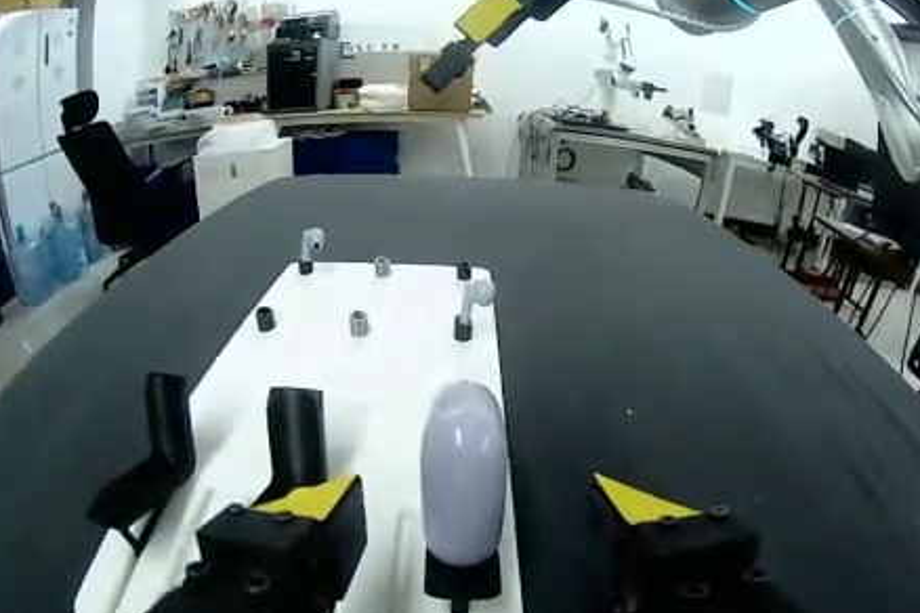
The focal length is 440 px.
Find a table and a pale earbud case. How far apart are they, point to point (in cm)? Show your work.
Table: at (725, 355), depth ≈ 27.1 cm
Pale earbud case: at (465, 475), depth ≈ 10.5 cm
Difference in the image plane ≈ 17.1 cm
Depth difference = 27.1 − 10.5 = 16.6 cm
Distance = √(difference in the image plane² + depth difference²) = √(17.1² + 16.6²) = 23.8 cm
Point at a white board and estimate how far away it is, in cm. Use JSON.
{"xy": [356, 395], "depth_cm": 20.6}
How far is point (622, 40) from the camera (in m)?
2.38
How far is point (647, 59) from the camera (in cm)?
258.0
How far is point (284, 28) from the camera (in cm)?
211.1
